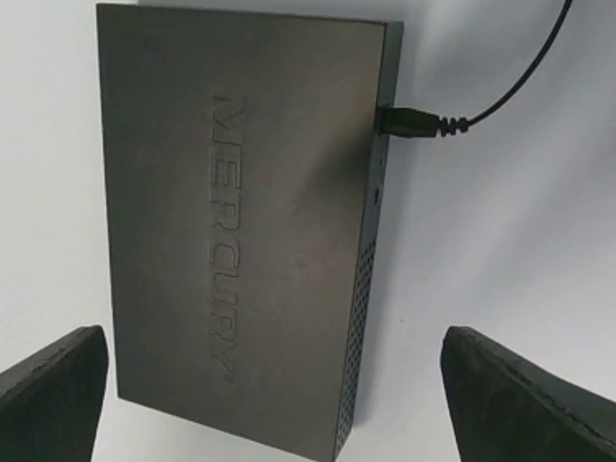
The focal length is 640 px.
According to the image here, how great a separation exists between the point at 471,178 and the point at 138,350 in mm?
141

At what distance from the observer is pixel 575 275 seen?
0.675ft

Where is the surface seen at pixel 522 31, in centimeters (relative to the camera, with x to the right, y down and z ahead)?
(6.1, -5.7, 19.3)

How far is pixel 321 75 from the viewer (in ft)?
0.628

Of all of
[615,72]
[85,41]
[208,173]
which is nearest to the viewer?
[615,72]

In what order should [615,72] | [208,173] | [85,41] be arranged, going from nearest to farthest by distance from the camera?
[615,72], [208,173], [85,41]

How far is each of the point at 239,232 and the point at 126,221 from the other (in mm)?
46

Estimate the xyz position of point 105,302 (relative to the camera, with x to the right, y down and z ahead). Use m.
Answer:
(-0.091, 0.032, 0.280)

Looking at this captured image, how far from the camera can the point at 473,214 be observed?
0.696 ft

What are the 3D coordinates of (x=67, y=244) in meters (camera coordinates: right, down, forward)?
(-0.106, 0.006, 0.278)

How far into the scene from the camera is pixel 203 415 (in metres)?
0.246

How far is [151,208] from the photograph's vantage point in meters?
0.227

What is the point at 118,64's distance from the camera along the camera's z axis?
21.4cm

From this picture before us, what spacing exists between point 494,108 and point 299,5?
7.1cm

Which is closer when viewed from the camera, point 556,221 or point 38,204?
point 556,221

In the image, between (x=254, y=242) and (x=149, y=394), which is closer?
(x=254, y=242)

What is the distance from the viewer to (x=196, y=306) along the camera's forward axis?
9.14 inches

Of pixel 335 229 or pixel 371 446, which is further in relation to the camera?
pixel 371 446

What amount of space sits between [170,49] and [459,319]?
13.2 cm

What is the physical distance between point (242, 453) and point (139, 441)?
5.7 cm

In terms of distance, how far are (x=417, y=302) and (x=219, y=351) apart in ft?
0.244

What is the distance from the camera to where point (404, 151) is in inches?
8.44

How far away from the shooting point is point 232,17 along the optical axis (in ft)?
0.641
